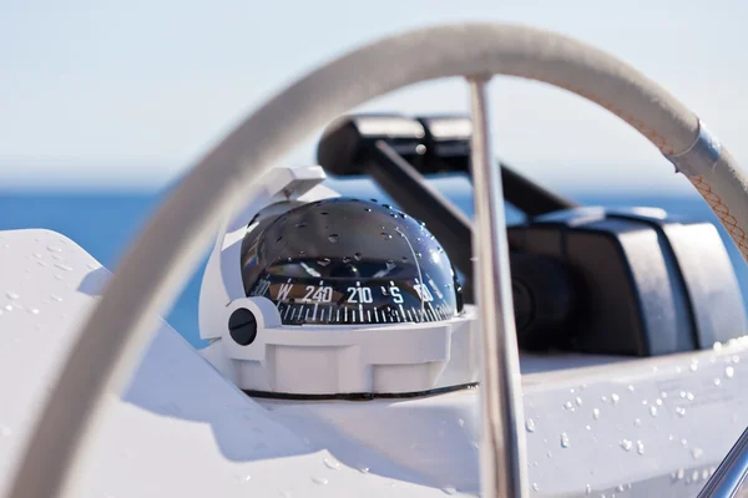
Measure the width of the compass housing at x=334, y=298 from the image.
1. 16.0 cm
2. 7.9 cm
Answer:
1. 16.0 cm
